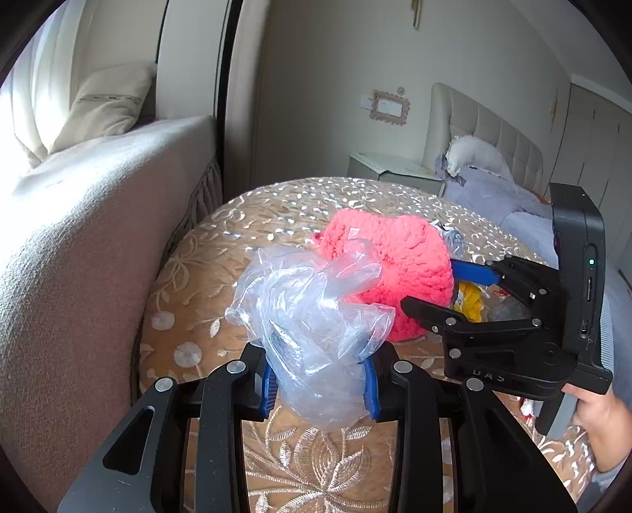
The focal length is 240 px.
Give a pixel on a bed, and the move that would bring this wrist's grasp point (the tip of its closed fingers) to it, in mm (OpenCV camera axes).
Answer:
[514, 197], offset (1147, -423, 905)

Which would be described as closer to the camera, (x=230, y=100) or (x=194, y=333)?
(x=194, y=333)

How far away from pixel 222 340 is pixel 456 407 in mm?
178

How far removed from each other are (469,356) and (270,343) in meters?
0.11

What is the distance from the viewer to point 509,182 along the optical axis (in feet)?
4.34

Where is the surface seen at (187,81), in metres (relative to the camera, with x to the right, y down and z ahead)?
(-0.472, -0.662, 0.594)

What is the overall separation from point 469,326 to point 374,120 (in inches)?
58.50

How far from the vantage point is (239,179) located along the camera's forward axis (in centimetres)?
82.0

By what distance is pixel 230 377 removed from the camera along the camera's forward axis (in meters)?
0.07

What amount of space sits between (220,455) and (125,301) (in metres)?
0.19

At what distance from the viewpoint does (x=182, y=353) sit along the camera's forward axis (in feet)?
0.55

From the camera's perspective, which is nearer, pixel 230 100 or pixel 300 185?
pixel 300 185

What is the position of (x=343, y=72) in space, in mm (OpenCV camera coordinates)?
(146, -1068, 1037)

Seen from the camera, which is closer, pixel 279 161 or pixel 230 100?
pixel 230 100

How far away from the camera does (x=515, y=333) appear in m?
0.11

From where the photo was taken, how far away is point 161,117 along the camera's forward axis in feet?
2.13

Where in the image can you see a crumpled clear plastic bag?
(312, 320)

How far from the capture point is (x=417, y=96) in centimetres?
119.8

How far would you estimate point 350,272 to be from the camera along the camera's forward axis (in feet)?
0.33
